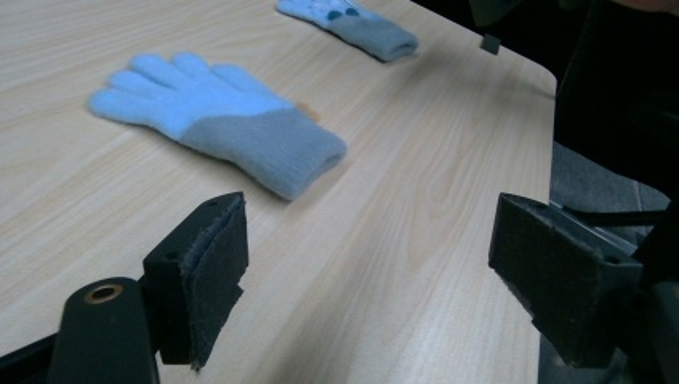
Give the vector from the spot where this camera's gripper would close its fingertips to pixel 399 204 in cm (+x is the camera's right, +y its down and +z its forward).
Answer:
(2.4, -0.1, 8.4)

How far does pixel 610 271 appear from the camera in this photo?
65 mm

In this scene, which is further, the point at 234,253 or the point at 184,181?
the point at 184,181

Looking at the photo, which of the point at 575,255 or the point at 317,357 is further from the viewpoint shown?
the point at 317,357

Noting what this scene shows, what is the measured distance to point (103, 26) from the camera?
230 millimetres

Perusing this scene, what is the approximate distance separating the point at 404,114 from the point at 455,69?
113 millimetres

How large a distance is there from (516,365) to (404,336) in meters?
0.053

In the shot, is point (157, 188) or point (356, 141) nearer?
point (157, 188)

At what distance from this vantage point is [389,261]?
0.171 m

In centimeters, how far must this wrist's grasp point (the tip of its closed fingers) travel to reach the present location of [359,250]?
6.0

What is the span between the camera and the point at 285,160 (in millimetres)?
171

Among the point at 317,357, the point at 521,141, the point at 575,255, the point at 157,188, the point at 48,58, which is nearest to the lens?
the point at 575,255

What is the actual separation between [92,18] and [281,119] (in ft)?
0.516

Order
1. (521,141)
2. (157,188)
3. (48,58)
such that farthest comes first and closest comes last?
(521,141) > (48,58) > (157,188)

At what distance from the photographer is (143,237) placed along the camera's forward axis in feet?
0.477

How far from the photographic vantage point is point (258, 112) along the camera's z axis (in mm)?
200

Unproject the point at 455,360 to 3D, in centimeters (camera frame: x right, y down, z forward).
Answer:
(4.9, 7.1, 14.6)

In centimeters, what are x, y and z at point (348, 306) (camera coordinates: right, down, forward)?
(0.4, 4.9, 15.0)

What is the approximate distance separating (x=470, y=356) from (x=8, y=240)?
19.0 centimetres

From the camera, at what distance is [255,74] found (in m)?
0.241

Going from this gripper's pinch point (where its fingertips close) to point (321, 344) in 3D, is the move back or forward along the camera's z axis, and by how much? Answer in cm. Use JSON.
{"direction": "forward", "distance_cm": 2.3}

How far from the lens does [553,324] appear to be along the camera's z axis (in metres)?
0.077

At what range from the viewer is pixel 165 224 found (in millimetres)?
152

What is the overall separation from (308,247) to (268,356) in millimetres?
51

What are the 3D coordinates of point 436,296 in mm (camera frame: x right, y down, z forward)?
(46, 49, 164)

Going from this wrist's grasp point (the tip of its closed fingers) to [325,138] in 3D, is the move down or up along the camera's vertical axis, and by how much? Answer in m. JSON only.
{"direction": "up", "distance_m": 0.037}

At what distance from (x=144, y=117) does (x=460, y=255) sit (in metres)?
0.180
